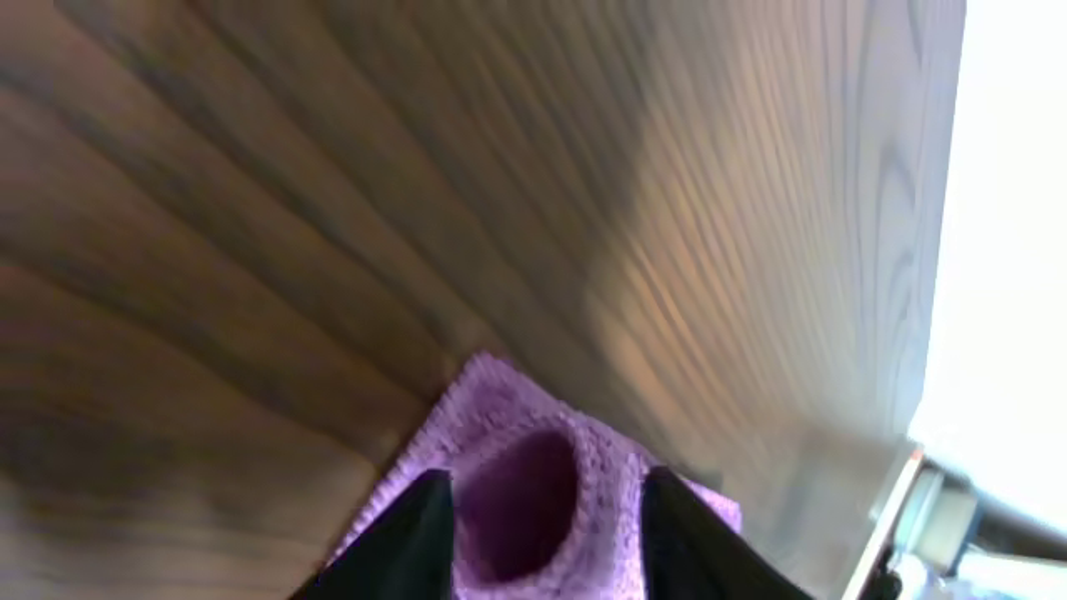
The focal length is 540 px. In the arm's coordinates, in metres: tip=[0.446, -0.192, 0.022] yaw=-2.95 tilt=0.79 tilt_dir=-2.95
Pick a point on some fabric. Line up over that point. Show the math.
Fabric: at (546, 472)
Spot straight below the gripper: (436, 419)
Gap right in the image ≈ 0.016 m
Gap up in the image ≈ -0.013 m
Image right, in the arm's axes = (cos(yaw), sin(yaw)) = (cos(-2.95), sin(-2.95)) = (-0.982, -0.190)
Image up, in the arm's axes = (-sin(yaw), cos(yaw)) = (0.190, -0.982)
Move = gap right * image right + gap up * image up = 0.016 * (-0.982, -0.190) + (-0.013) * (0.190, -0.982) = (-0.018, 0.010) m
Goal = tip + move = (0.446, -0.192) + (-0.018, 0.010) = (0.428, -0.182) m
Distance to move = sqrt((-0.018)^2 + 0.010^2) = 0.021 m
Lined up to begin with (within 0.02 m)? 0.021 >= 0.02, so no
